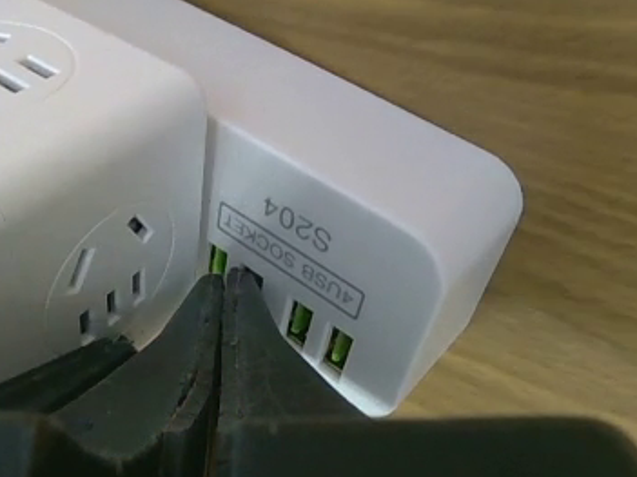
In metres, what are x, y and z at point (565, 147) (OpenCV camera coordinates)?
(0.038, -0.014, 0.114)

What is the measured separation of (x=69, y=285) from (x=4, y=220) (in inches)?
0.83

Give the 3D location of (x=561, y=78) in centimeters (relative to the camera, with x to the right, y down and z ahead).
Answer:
(3.6, -2.4, 10.9)

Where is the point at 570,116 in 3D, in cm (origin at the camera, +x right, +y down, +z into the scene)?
(3.8, -1.8, 11.1)

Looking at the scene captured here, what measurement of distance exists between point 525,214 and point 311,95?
4.3 centimetres

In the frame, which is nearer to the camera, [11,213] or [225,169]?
[11,213]

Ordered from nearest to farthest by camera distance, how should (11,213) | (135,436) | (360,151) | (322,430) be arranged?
(322,430)
(135,436)
(11,213)
(360,151)

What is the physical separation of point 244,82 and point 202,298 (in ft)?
0.132

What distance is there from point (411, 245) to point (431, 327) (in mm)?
15

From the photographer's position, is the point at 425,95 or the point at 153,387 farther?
the point at 425,95

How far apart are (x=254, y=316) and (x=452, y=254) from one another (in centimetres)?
3.3

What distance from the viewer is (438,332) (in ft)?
0.411

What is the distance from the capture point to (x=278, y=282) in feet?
0.448

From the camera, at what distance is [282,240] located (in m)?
0.130

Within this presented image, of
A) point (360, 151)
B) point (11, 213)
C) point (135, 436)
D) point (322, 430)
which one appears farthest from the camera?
point (360, 151)

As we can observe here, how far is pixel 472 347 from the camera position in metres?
0.145

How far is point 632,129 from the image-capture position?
10.7 centimetres

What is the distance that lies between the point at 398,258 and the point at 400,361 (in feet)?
0.067

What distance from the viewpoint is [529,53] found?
11.0 cm

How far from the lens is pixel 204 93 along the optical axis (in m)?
0.128

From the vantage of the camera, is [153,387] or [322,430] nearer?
[322,430]

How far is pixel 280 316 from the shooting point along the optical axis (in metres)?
0.141

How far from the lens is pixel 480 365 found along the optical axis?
14.6 cm
